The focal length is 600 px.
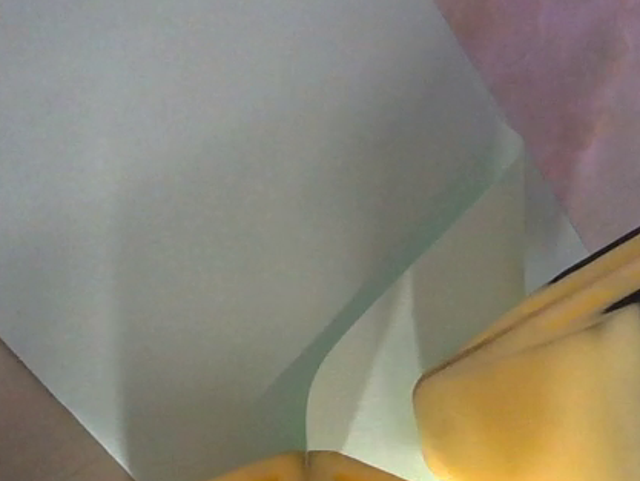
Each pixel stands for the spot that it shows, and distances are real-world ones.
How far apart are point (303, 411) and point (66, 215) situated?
0.155 ft

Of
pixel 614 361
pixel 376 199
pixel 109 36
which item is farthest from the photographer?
pixel 376 199

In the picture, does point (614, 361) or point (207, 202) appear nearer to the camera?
point (614, 361)

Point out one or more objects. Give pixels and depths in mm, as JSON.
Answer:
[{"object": "paper", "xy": [161, 151], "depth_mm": 91}]

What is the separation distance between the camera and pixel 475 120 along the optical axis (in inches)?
4.91

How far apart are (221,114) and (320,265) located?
0.097ft

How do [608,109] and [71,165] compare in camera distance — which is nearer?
[71,165]

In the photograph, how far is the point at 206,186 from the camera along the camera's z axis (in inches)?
3.69

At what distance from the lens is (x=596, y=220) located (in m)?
0.140

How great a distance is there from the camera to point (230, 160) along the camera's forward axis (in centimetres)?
9.6

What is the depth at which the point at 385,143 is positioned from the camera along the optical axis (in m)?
0.112

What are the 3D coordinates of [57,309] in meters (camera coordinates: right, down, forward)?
(-0.036, 0.009, 0.081)

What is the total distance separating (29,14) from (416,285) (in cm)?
7.6

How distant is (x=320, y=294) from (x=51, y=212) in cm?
4.4

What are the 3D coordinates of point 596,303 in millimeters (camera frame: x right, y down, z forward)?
(36, 8, 80)

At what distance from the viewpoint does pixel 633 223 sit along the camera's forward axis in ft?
0.483

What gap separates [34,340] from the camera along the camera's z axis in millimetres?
79

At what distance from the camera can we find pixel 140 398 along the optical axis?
0.085 metres
